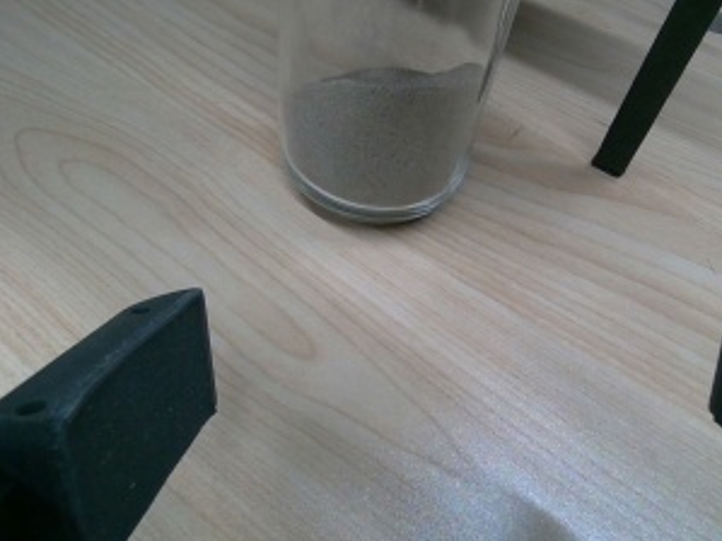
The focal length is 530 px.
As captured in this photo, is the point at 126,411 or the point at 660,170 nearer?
the point at 126,411

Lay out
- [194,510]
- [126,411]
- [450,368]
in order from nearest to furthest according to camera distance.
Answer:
[126,411]
[194,510]
[450,368]

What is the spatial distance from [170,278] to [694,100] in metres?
0.23

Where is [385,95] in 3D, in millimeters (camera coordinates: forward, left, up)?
(122, -6, 41)

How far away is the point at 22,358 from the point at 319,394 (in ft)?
0.21

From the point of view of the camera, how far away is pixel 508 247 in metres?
0.15

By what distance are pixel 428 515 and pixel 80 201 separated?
120 mm

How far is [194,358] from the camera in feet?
0.28

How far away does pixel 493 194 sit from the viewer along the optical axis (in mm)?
168

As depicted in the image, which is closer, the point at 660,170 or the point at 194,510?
the point at 194,510

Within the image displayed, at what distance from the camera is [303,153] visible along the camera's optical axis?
14.4 centimetres

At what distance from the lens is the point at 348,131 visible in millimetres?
131

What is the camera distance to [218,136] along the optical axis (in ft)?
0.56

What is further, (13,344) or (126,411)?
(13,344)

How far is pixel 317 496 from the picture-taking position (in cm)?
10.5

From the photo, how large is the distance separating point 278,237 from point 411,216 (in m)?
0.04

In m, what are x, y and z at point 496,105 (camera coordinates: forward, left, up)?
(0.201, -0.053, 0.065)

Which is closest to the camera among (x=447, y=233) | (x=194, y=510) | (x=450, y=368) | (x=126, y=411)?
(x=126, y=411)

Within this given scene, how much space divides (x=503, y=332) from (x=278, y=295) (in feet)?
0.19

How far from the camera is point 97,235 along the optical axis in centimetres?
14.2

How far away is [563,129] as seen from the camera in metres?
0.20

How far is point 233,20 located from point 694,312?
7.96 inches

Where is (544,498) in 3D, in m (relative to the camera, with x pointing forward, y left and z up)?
(0.107, -0.039, -0.048)
